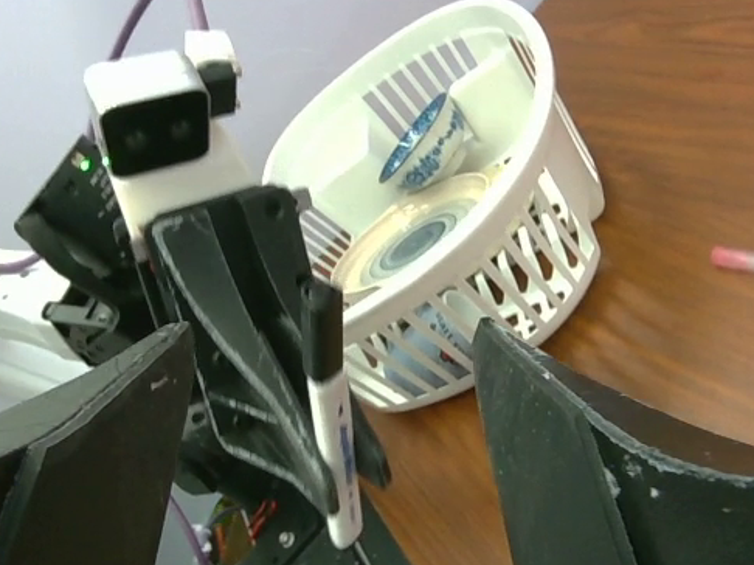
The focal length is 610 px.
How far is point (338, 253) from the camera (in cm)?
72.7
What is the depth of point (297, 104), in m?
0.798
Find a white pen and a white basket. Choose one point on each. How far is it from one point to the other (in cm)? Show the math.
White pen: at (321, 300), depth ≈ 17.2 cm
White basket: at (522, 256), depth ≈ 43.3 cm
Difference across the image ≈ 13.6 cm
Depth difference = 43.3 - 17.2 = 26.1 cm
Straight-line distance = √(difference across the image² + depth difference²) = √(13.6² + 26.1²) = 29.4 cm
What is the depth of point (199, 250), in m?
0.237
